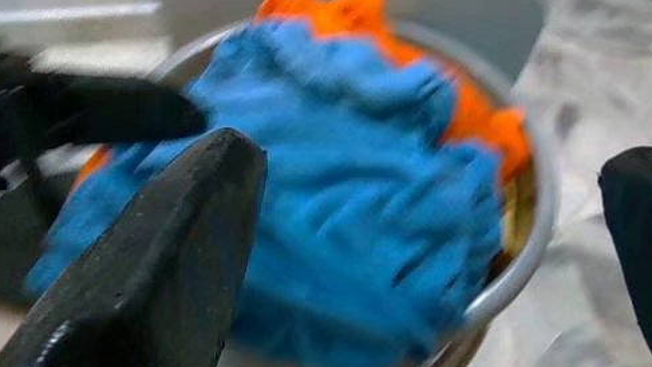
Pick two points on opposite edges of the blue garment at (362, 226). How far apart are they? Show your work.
Actual size ≈ 19.4 cm
Opposite edges: (326, 41), (390, 364)
Apparent size = √((390 - 326)² + (364 - 41)²) = 329 px
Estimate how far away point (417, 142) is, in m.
0.322
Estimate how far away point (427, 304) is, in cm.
27.9
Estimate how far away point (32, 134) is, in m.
0.219
